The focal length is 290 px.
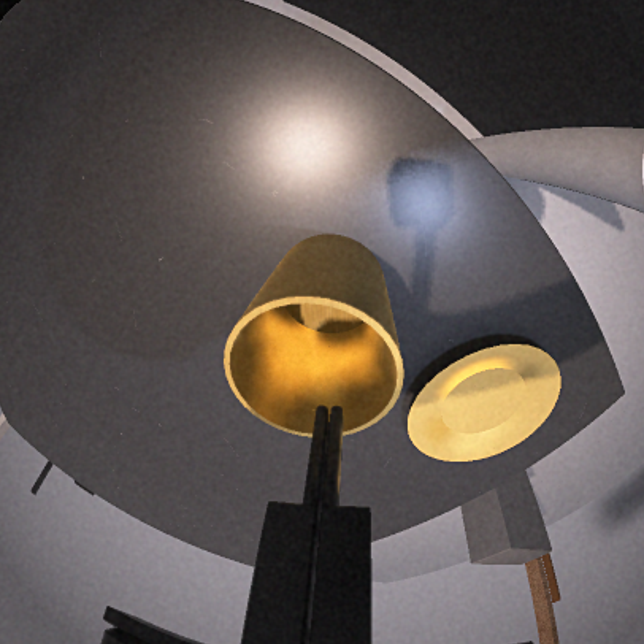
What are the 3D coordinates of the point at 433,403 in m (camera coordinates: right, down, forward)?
(0.112, 0.081, 0.272)

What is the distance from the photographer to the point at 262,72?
0.504 ft

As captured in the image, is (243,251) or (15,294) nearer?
(243,251)

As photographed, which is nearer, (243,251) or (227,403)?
(243,251)

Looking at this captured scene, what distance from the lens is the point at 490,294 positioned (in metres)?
0.218

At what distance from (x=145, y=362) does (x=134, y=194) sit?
188mm

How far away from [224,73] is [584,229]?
4.592 ft

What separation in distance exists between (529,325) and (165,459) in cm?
54.4

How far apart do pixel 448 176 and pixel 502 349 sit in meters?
0.152

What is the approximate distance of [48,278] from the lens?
0.255m

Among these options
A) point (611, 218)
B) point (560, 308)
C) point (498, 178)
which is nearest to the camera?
point (498, 178)

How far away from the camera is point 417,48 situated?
0.530m

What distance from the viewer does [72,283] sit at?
10.04 inches

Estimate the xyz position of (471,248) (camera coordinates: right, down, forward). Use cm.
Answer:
(11.4, -5.9, 20.2)

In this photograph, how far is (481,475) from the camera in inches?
13.86

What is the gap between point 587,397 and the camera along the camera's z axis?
261mm

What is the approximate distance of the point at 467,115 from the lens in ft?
2.397
